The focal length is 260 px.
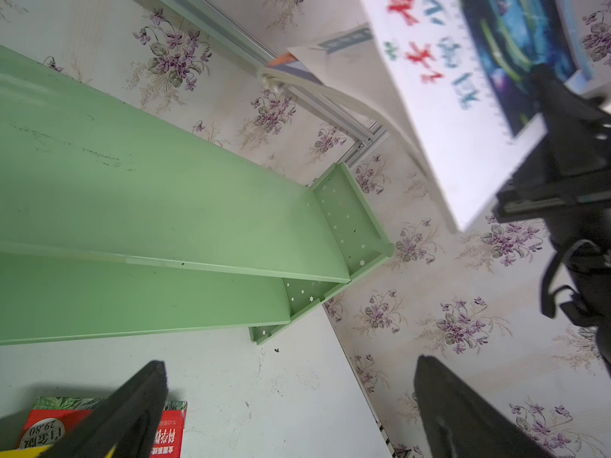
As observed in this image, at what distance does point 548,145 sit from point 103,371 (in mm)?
559

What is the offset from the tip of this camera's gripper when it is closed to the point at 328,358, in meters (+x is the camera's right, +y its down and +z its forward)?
(0.064, 0.274, 0.596)

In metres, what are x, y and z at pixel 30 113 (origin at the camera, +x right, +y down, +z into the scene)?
(-0.231, -0.091, 0.204)

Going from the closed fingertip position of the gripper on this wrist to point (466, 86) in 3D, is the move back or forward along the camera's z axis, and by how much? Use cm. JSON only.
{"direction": "forward", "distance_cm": 5.5}

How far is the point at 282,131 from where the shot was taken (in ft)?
2.169

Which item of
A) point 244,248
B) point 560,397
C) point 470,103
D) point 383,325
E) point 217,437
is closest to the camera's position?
point 470,103

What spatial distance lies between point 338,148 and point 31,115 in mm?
704

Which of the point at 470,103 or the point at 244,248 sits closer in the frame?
the point at 470,103

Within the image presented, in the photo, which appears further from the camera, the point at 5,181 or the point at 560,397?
the point at 560,397

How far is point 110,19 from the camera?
1.133 feet

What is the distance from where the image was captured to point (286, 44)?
488 mm

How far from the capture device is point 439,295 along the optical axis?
70.1 centimetres

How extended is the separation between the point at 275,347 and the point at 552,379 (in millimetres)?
591

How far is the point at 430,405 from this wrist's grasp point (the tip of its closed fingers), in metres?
0.047

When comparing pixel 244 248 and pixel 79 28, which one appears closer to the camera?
pixel 244 248

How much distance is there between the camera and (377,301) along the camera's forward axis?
79.9 centimetres

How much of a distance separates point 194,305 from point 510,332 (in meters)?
0.684

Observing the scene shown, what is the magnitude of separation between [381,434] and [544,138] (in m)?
0.727

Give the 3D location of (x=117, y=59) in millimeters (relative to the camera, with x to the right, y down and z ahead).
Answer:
(-291, -246, 382)

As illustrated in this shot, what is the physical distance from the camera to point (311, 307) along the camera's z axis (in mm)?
469

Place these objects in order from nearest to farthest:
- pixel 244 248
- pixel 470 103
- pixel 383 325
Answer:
pixel 470 103 → pixel 244 248 → pixel 383 325

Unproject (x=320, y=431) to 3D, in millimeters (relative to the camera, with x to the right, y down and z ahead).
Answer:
(30, 402, 550)

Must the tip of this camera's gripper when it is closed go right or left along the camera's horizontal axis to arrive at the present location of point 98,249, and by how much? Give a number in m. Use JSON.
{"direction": "left", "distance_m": 0.149}

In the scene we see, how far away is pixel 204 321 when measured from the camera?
0.370m

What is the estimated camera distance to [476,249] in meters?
0.657

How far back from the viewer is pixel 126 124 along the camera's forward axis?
269 mm

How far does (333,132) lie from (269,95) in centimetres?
24.0
